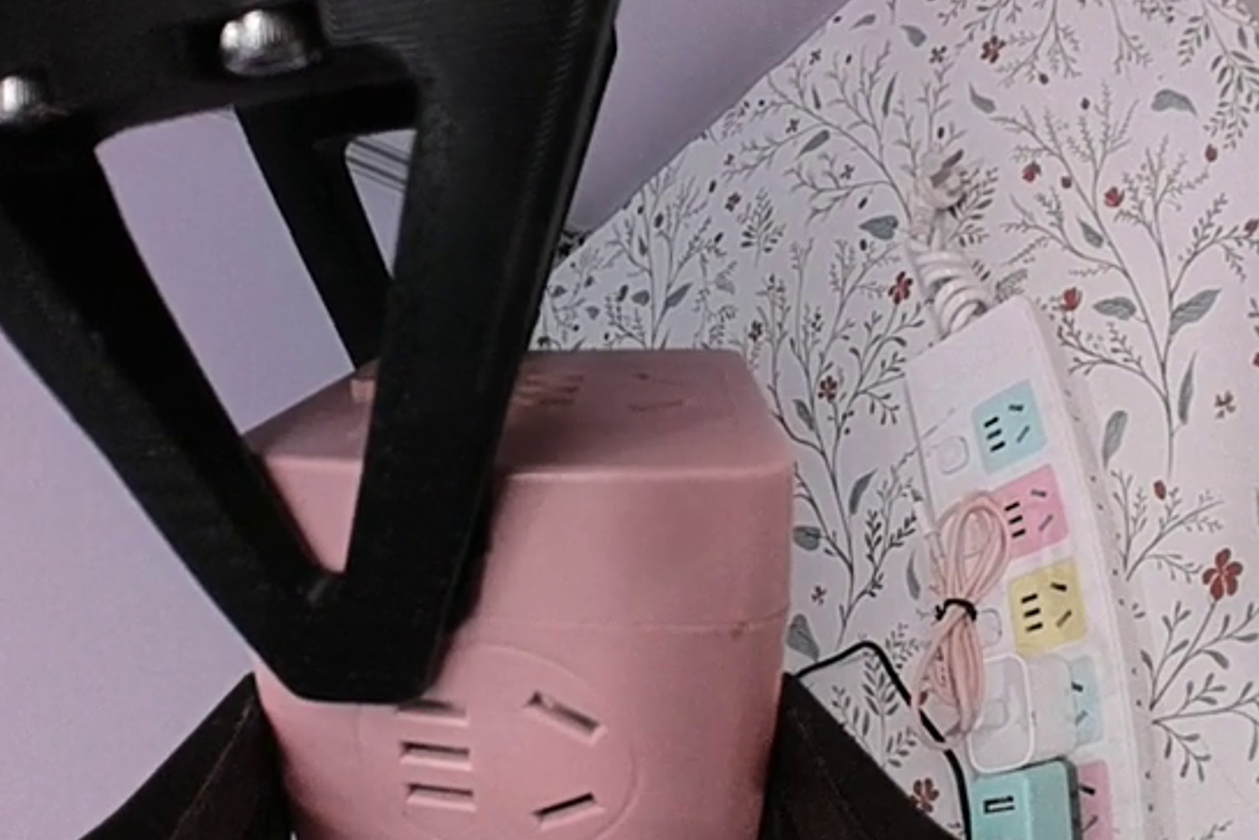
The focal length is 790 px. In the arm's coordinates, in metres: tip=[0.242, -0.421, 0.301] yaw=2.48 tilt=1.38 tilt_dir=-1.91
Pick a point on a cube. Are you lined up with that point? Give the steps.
Cube: at (594, 534)
Spot straight below the gripper: (1171, 726)
Offset right in the picture ~ 0.038 m, ignoring height (the point only appears left of the landing spot because of the viewpoint)
Offset up in the picture ~ 0.007 m
Picture right, in the arm's axes = (cos(yaw), sin(yaw)) = (cos(2.48), sin(2.48)) = (-0.789, 0.614)
Picture up, in the arm's axes = (-sin(yaw), cos(yaw)) = (-0.614, -0.789)
Move = offset right * picture right + offset up * picture up = 0.038 * (-0.789, 0.614) + 0.007 * (-0.614, -0.789) = (-0.034, 0.018) m
Goal = tip + move = (0.242, -0.421) + (-0.034, 0.018) = (0.208, -0.403) m
Length of the move = sqrt((-0.034)**2 + 0.018**2) = 0.038 m
Lined up (within 0.02 m)? 0.038 >= 0.02, so no
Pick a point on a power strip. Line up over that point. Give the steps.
Power strip: at (1012, 465)
Spot straight below the gripper: (1171, 726)
Offset right in the picture ~ -0.020 m
Offset up in the picture ~ 0.130 m
Picture right, in the arm's axes = (cos(yaw), sin(yaw)) = (cos(2.48), sin(2.48)) = (-0.789, 0.614)
Picture up, in the arm's axes = (-sin(yaw), cos(yaw)) = (-0.614, -0.789)
Move = offset right * picture right + offset up * picture up = -0.020 * (-0.789, 0.614) + 0.130 * (-0.614, -0.789) = (-0.064, -0.115) m
Goal = tip + move = (0.242, -0.421) + (-0.064, -0.115) = (0.178, -0.536) m
Length of the move = sqrt((-0.064)**2 + (-0.115)**2) = 0.132 m
Lined up to begin with (within 0.02 m)? 0.132 >= 0.02, so no
